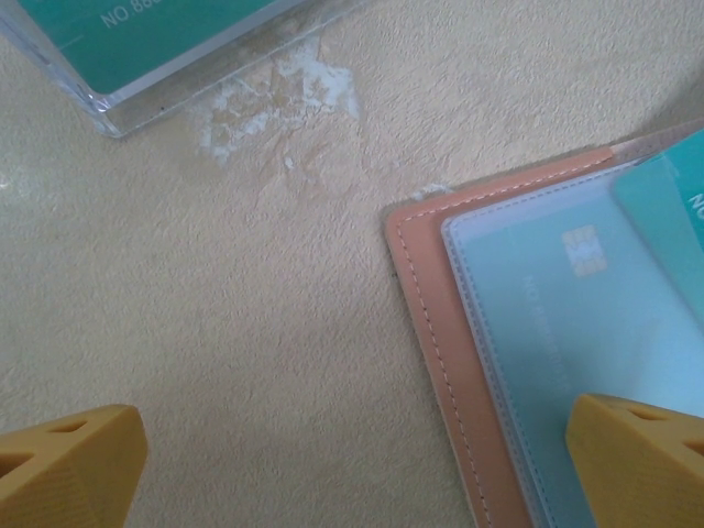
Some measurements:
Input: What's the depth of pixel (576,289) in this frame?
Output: 96 mm.
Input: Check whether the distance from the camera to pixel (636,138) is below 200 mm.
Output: Yes.
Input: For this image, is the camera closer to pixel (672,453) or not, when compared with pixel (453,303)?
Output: Yes.
